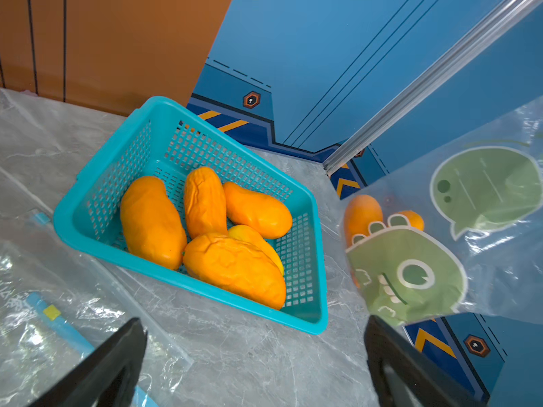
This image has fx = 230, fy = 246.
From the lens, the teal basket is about 0.403 m away.
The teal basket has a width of 0.355 m.
